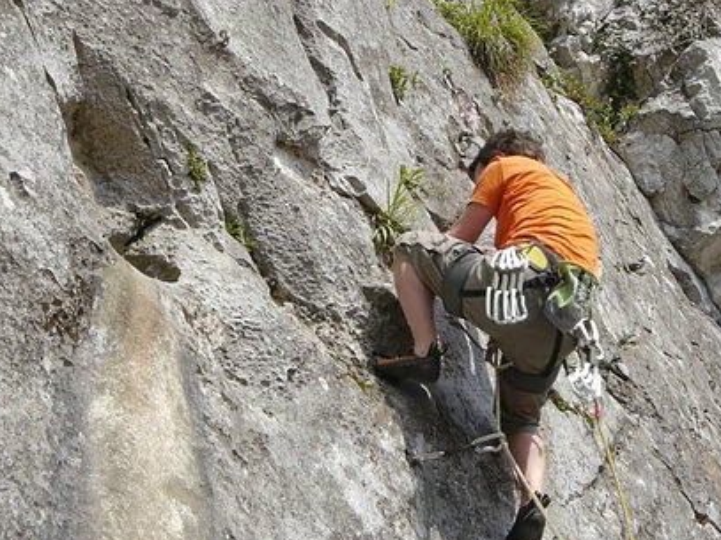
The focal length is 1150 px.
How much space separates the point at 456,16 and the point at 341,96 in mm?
2518

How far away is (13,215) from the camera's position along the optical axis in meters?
3.55

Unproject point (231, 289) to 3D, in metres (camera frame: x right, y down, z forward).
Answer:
(-0.49, 0.07, 4.34)

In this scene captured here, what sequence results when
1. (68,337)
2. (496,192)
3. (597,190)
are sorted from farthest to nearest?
(597,190), (496,192), (68,337)

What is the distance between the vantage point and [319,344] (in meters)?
4.58

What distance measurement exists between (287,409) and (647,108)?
6.32m

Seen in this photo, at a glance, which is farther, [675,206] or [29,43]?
[675,206]

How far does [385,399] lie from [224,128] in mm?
1293

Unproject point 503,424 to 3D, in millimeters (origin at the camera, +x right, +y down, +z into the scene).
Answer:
(637, 684, 5089)

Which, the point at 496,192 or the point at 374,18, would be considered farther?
the point at 374,18

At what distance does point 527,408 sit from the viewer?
5057mm

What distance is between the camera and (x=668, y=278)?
8.61m

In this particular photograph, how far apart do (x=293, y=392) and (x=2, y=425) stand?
4.36 ft

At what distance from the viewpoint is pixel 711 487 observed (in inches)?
268

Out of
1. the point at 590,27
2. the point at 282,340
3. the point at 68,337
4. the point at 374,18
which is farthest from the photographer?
the point at 590,27

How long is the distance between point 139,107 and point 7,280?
1235 mm

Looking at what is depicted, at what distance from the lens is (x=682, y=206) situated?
9488 mm

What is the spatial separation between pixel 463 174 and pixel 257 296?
2.38m

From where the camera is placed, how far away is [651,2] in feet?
33.2

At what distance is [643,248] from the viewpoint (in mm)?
8409

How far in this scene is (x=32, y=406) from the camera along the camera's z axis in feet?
10.8

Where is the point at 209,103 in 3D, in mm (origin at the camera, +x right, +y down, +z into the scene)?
(-615, -680, 4735)

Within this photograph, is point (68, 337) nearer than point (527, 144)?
Yes
